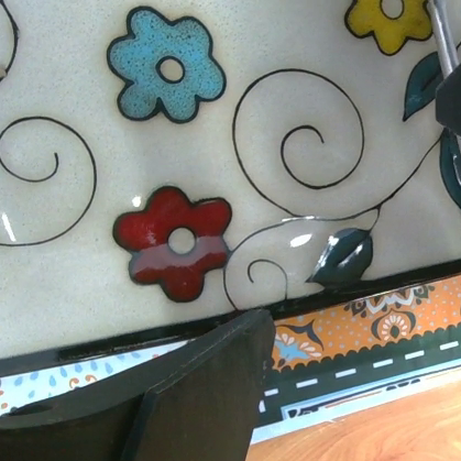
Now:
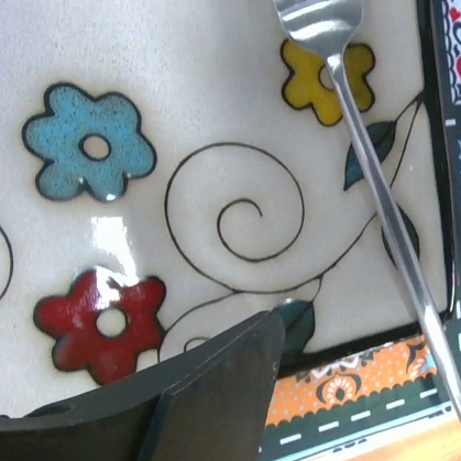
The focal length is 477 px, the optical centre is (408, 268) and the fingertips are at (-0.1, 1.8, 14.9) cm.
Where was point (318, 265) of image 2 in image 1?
[376, 195]
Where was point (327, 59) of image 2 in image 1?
out of view
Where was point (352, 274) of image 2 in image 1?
[409, 206]
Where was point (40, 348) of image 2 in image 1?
[118, 261]
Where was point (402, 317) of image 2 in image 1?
[457, 252]
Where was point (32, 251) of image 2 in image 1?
[113, 168]
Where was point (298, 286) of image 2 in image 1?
[357, 215]
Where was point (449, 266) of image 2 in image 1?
out of view
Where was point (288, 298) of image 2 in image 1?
[347, 226]
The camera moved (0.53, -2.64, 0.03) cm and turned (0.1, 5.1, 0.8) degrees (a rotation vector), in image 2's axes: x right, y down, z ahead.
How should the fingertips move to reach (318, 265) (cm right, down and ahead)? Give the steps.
Match in image 1: (376, 195)
Lens distortion: small
With the camera's turn undone = (376, 195) rotated by (-0.1, -5.1, -0.8) degrees = (332, 196)
Parallax in y = 196 - 265 = -69 px
Pixels from centre = 196 - 268 = -72 px
Depth = (focal length · move down - pixels from centre · move ahead) / parallax = (477 · (-2.64) - (-72) · 0.03) / (-69) = (-1259.28 - (-2.16)) / (-69) = -1257.12 / (-69) = 18.2 cm
Right of the camera = (x - centre x) · depth / focal length = (318 - 408) · 18.2 / 477 = -3.4 cm
Down from the camera = (y - centre y) · depth / focal length = (265 - 268) · 18.2 / 477 = -0.1 cm
From the fingertips = (right, down, depth) - fingertips = (-3.4, -0.1, 18.2) - (-0.1, 1.8, 14.9) = (-3.3, -1.9, 3.3) cm
Between the fingers? no
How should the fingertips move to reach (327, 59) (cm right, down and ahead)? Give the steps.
Match in image 1: out of view, so can't triangulate
Estimated depth ≈ 15.6 cm
Right of the camera = (x - centre x) · depth / focal length = (327 - 408) · 15.6 / 477 = -2.6 cm
Down from the camera = (y - centre y) · depth / focal length = (59 - 268) · 15.6 / 477 = -6.8 cm
From the fingertips = (right, down, depth) - fingertips = (-2.6, -6.8, 15.6) - (-0.1, 1.8, 14.9) = (-2.5, -8.6, 0.7) cm
Between the fingers? no
